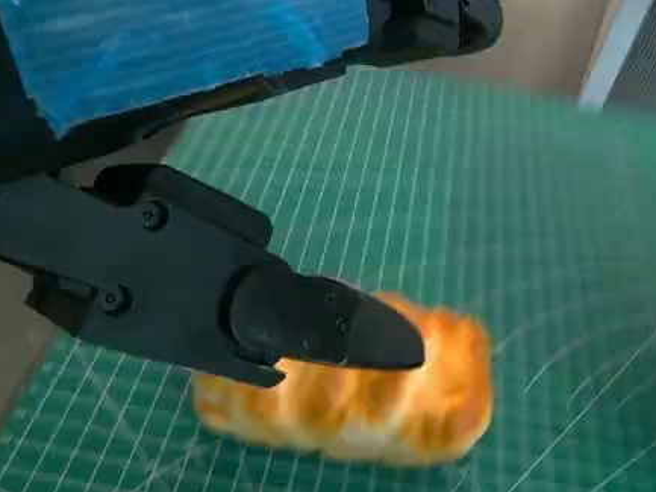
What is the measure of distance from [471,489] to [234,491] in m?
0.085

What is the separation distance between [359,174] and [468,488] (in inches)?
6.74

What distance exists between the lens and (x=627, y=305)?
0.278 metres

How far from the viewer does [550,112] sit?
0.381 meters

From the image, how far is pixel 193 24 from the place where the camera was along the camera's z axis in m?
0.061

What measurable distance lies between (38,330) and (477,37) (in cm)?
21.0

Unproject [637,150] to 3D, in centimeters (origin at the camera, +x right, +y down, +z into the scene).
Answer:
(19.7, -6.1, 36.0)

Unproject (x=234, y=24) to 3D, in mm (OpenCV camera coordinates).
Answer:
(-10, -24, 63)

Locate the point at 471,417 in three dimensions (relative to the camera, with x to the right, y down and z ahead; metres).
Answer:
(0.046, 0.054, 0.187)

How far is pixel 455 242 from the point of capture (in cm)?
29.8

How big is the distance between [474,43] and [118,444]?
0.184 m

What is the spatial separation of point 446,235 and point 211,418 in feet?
0.495

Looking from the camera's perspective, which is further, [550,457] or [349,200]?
[349,200]

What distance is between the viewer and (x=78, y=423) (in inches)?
8.88

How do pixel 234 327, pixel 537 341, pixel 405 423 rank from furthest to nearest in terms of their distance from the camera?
1. pixel 537 341
2. pixel 405 423
3. pixel 234 327

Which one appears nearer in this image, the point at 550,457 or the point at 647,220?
the point at 550,457

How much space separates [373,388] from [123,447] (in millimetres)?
96

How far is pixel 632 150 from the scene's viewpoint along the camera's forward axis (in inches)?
14.14

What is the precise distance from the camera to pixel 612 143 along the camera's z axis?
0.364m

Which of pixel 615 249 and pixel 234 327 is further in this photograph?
pixel 615 249

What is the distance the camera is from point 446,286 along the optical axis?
27.9 cm

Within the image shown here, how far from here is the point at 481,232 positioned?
0.997ft

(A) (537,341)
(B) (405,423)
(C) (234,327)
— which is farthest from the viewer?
(A) (537,341)
